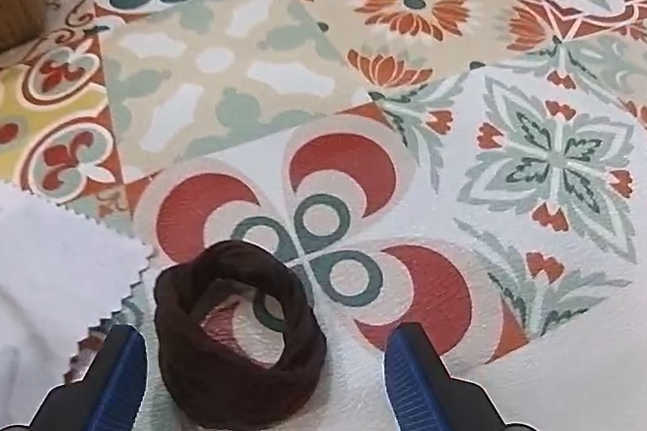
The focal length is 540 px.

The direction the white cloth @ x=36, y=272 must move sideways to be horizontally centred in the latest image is right.
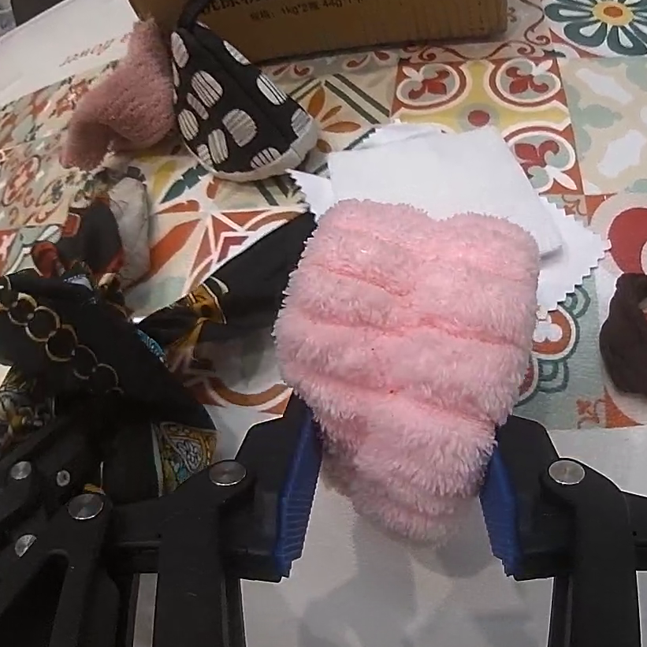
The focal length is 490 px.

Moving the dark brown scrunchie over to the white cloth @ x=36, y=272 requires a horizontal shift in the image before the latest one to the left.
